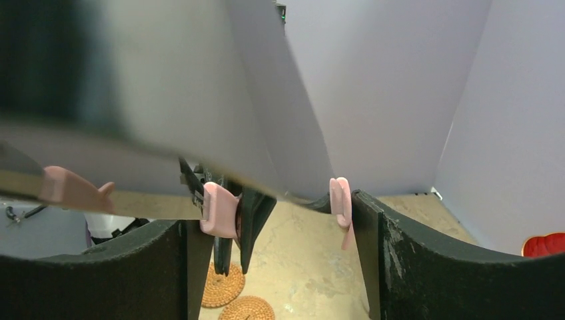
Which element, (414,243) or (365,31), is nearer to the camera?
(414,243)

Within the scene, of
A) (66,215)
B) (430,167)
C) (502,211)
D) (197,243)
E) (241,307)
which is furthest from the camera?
(430,167)

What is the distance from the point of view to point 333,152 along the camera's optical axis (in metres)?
0.80

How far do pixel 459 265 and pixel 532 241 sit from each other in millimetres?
378

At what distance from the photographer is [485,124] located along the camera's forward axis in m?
0.68

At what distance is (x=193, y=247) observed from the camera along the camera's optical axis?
0.370 feet

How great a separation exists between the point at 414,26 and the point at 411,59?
0.244 ft

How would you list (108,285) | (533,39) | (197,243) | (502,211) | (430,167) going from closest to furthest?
(108,285) < (197,243) < (533,39) < (502,211) < (430,167)

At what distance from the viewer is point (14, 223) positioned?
27.69 inches

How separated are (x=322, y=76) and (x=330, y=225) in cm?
36.7

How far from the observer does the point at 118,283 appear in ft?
0.23

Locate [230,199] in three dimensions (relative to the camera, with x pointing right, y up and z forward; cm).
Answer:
(-3.1, -1.9, 15.7)

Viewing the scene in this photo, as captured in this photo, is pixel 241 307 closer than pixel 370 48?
Yes

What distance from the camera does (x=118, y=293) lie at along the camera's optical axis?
69 millimetres

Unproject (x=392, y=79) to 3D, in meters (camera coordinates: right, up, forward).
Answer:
(0.261, 0.214, 0.719)

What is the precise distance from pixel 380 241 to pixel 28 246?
82.4cm

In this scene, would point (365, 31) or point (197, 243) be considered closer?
point (197, 243)

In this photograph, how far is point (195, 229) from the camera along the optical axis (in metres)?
0.12

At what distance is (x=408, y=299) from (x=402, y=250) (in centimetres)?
1.4

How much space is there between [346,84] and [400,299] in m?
0.68

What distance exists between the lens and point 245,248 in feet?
0.62

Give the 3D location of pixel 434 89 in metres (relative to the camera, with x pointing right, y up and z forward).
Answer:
(0.379, 0.194, 0.743)

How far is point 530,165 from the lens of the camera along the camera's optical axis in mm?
573
